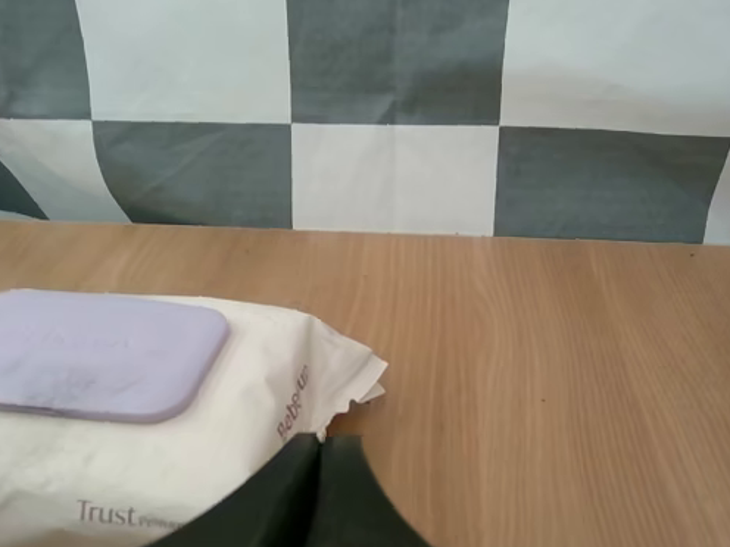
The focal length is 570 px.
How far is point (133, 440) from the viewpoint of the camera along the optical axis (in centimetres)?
18.9

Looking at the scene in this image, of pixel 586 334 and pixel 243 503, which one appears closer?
pixel 243 503

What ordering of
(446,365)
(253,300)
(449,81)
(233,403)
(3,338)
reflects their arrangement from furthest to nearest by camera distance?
1. (449,81)
2. (253,300)
3. (446,365)
4. (3,338)
5. (233,403)

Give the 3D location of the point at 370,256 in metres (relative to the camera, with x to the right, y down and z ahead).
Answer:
(0.004, -0.012, 0.413)

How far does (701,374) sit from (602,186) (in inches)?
6.50

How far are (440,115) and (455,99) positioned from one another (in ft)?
0.050

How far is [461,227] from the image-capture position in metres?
0.435

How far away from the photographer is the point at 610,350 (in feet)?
1.029

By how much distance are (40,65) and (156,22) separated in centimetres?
9.8

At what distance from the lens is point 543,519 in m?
0.227

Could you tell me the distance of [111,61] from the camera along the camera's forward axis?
1.432ft

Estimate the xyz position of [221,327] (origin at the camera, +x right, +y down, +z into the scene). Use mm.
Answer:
(-57, 21, 228)

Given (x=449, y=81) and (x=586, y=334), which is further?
(x=449, y=81)

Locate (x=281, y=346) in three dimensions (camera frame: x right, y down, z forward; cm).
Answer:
(-3.3, 2.9, 22.9)

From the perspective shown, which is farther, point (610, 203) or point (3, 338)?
point (610, 203)

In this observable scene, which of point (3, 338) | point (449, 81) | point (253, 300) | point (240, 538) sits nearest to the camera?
point (240, 538)

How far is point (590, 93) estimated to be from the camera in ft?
1.257

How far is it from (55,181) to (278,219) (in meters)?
0.193

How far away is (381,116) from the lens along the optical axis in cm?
42.3

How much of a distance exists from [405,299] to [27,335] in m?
0.213

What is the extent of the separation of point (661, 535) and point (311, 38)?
0.371 m

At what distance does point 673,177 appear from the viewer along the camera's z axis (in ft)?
1.295

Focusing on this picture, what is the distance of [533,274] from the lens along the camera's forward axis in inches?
15.13
